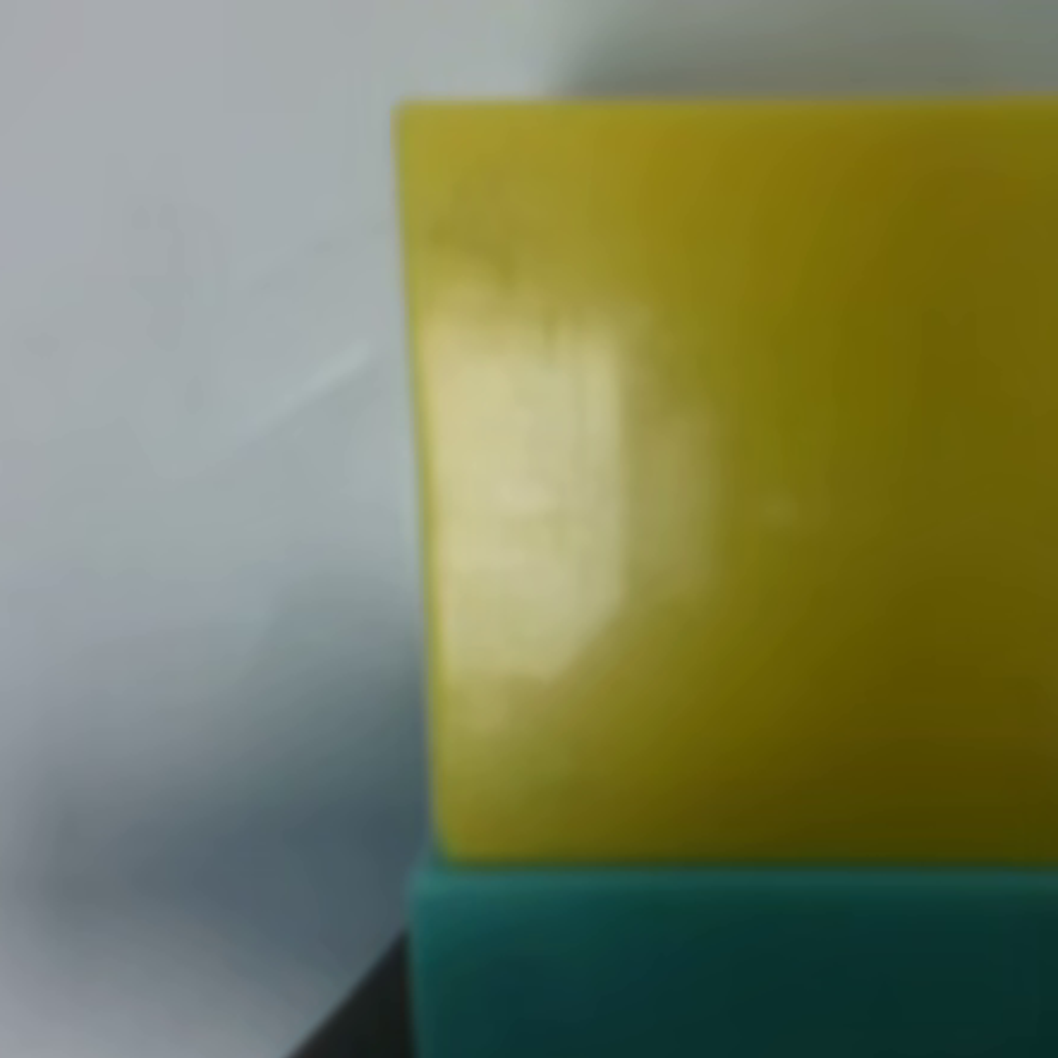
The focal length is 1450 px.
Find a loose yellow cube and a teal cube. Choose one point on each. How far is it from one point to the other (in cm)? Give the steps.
Loose yellow cube: at (807, 477), depth ~ 8.6 cm
Teal cube: at (767, 1004), depth ~ 9.3 cm
Offset across the image ~ 3.3 cm
Depth offset = 9.3 - 8.6 = 0.7 cm
Distance = sqrt(offset across the image**2 + depth offset**2) = sqrt(3.3**2 + 0.7**2) = 3.4 cm
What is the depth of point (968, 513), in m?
0.086
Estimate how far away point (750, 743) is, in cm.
9.0
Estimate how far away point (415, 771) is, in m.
0.129
